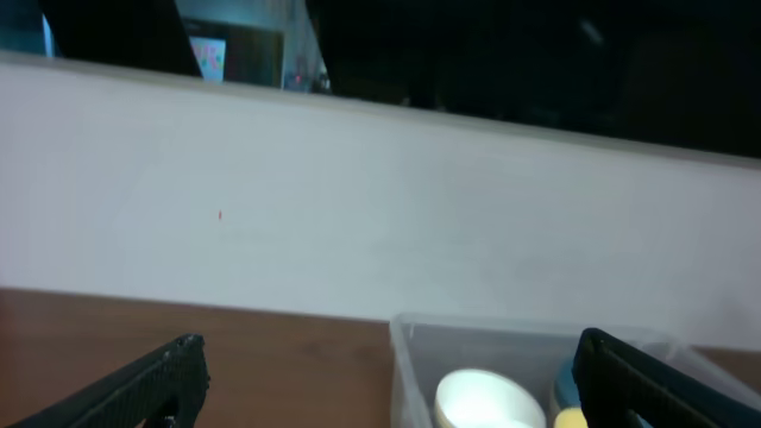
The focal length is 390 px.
Question: In the tool frame, what's the up/down move from the current aim to the white bowl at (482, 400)?
A) up by 0.326 m
B) down by 0.326 m
Answer: B

Question: How far does the hand need to go straight ahead to be even with the white bowl?
A) 0.068 m
B) 0.129 m
C) 0.457 m
D) 0.243 m
Answer: D

Question: Left of the end effector or right of it, where's the white bowl?
A) left
B) right
Answer: B

